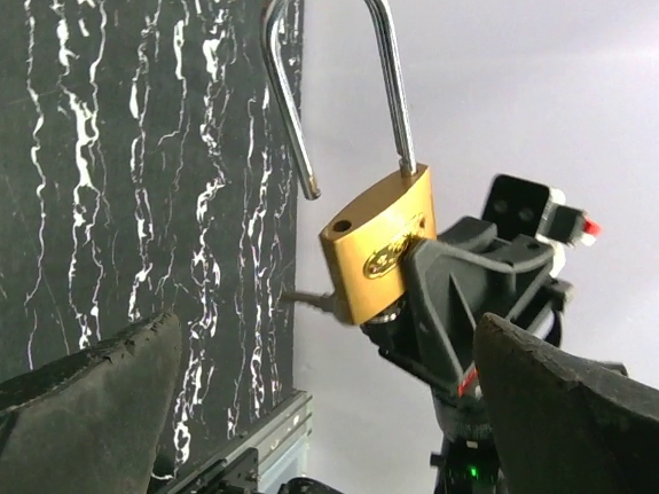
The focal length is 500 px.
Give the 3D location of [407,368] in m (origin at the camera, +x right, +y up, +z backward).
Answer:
(0.041, -0.065, -0.261)

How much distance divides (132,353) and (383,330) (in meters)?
0.160

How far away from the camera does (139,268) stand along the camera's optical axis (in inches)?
16.25

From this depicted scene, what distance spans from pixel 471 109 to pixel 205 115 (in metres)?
0.380

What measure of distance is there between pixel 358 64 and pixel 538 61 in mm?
250

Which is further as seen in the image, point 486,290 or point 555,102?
point 555,102

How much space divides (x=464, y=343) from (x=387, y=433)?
1.887ft

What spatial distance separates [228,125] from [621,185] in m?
0.499

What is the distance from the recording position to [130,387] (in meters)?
0.107

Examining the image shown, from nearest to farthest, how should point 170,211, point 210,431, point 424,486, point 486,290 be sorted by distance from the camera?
point 486,290 → point 170,211 → point 210,431 → point 424,486

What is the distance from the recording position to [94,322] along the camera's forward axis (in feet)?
1.204

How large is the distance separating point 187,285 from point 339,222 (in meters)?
0.328

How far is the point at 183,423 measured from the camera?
1.571 ft

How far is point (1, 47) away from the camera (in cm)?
29.3

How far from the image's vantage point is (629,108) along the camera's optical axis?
2.065ft

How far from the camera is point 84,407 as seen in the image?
0.288ft

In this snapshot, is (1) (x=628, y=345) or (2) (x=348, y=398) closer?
(1) (x=628, y=345)

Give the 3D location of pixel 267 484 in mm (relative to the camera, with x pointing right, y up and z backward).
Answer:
(-84, -323, -663)

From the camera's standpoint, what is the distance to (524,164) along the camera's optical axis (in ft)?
2.208

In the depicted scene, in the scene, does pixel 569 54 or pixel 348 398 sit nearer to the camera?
pixel 569 54

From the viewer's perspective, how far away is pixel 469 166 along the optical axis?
2.284 ft

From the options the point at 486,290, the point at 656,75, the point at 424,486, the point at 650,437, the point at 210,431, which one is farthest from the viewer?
the point at 424,486

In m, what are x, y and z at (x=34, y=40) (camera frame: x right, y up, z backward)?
(-0.184, 0.129, -0.312)
